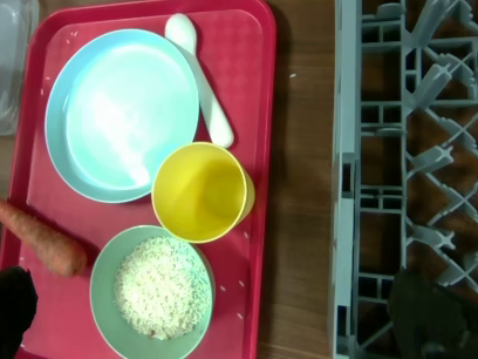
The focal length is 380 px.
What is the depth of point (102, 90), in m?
0.42
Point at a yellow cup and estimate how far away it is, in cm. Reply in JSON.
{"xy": [204, 188], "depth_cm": 36.2}
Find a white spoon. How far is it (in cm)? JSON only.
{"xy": [181, 34], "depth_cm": 39.5}
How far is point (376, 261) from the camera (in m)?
0.31
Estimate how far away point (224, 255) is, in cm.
35.8
